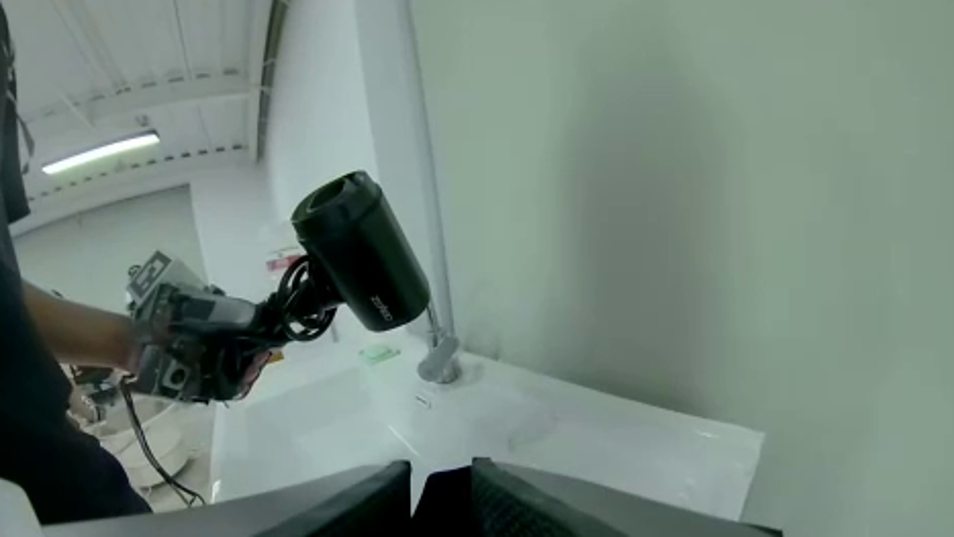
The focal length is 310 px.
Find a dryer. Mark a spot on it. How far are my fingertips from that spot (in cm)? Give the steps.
Where the fingertips would meet: at (424, 452), depth ≈ 10.7 cm
Dryer: at (366, 252), depth ≈ 24.3 cm
Forward = object depth - fingertip depth = 24.3 - 10.7 = 13.6 cm
Right of the fingertips ≈ -5.5 cm
Down from the fingertips ≈ -9.8 cm
Straight-line distance = √(forward² + right² + down²) = √(13.6² + (-5.5)² + (-9.8)²) = 17.6 cm
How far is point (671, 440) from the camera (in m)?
0.293
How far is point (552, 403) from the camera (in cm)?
44.2
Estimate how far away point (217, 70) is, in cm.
185.5
